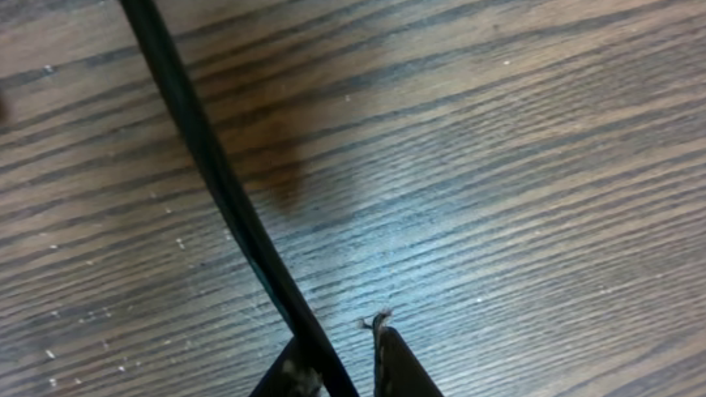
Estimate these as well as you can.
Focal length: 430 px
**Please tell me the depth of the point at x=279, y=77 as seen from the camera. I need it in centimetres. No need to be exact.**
10 centimetres

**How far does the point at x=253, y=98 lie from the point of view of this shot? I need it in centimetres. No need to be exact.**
10 centimetres

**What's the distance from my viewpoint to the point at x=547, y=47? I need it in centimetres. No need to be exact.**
11 centimetres

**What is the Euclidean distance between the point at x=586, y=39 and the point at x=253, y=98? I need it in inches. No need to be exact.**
3 inches

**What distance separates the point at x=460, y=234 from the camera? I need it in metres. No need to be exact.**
0.12 metres

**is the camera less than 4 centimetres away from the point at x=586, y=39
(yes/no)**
no

